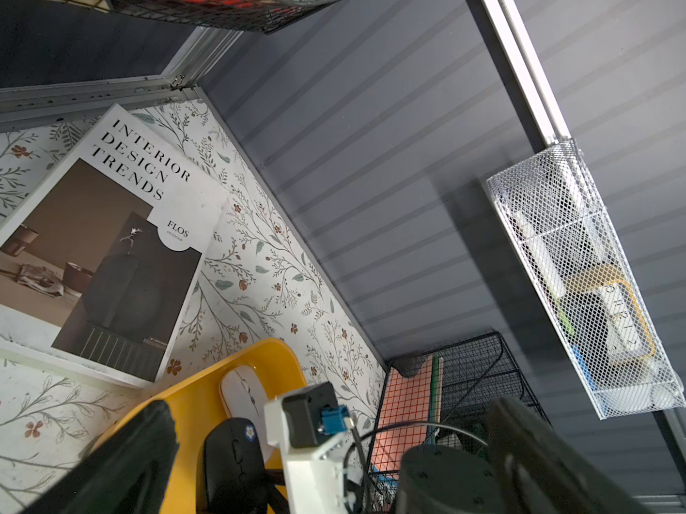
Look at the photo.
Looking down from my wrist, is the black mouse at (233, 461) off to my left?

yes

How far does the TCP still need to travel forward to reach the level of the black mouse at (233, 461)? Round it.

0.10 meters

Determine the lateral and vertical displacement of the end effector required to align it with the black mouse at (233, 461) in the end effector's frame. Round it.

left: 0.08 meters / down: 0.20 meters

